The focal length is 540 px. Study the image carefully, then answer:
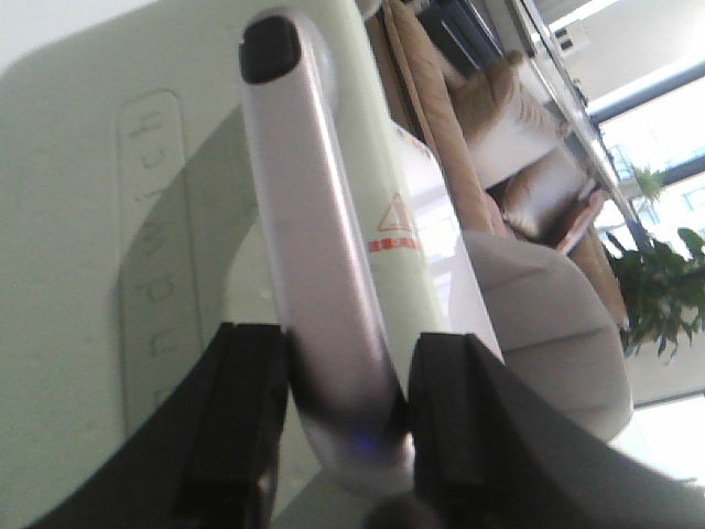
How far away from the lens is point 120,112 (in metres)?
0.201

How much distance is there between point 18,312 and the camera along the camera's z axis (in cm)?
17.8

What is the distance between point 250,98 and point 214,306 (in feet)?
0.203

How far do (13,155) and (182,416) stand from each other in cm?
17.7

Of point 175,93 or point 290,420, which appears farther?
point 175,93

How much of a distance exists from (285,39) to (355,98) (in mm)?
41

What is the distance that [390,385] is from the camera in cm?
10.7

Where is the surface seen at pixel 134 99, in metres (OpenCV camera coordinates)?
(-0.080, -0.052, 0.200)

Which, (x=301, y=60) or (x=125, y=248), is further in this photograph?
(x=125, y=248)

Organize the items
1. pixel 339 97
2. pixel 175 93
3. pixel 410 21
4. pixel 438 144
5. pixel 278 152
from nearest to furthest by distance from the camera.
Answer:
pixel 278 152
pixel 339 97
pixel 175 93
pixel 438 144
pixel 410 21

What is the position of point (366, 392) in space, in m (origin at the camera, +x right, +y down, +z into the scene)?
(0.003, 0.030, 0.106)

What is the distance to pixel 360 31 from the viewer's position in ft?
0.606

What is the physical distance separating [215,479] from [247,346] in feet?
0.105

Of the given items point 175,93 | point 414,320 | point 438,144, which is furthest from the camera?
point 438,144

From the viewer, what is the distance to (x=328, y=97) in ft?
0.468

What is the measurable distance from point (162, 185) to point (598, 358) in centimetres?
103.9

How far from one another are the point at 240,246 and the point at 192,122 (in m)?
0.053

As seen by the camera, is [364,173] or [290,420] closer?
[290,420]

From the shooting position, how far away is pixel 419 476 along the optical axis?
0.087m

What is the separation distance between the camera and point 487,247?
40.72 inches

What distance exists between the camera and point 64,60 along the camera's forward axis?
0.227m

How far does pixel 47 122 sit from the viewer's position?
214mm

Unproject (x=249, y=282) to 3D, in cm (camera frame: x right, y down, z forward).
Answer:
(-3.0, 1.2, 15.7)
